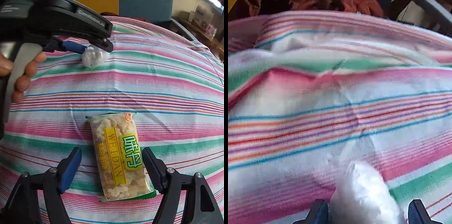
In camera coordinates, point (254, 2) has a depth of 30.4 centimetres.
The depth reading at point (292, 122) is 14.9 centimetres.
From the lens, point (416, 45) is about 26.1 centimetres away.
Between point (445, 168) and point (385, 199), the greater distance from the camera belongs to point (445, 168).
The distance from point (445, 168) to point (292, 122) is 13.3 centimetres.
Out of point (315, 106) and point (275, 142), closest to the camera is point (275, 142).
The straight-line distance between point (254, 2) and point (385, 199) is 37.5 centimetres.
